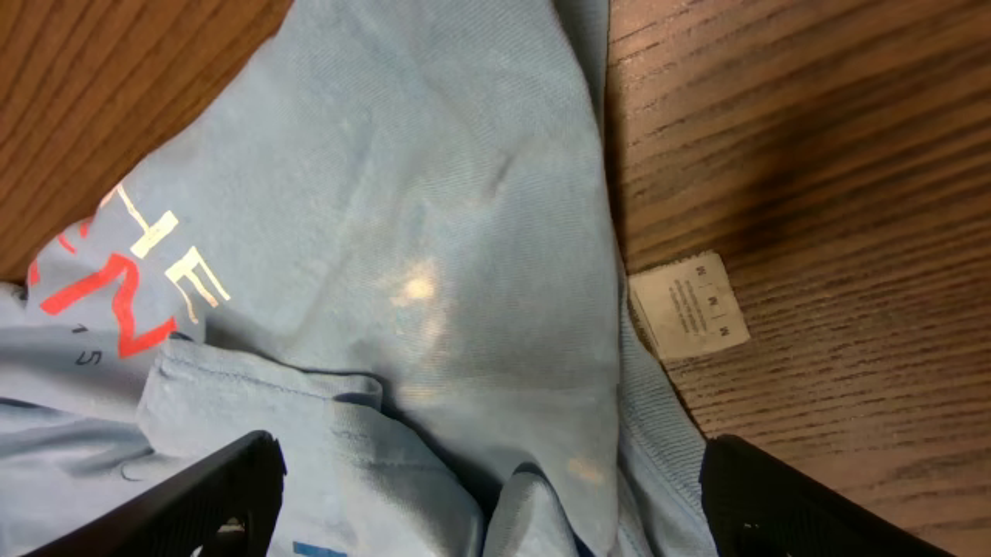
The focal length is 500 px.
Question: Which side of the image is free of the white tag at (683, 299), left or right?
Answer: Left.

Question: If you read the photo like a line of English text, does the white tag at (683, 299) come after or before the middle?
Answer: After.

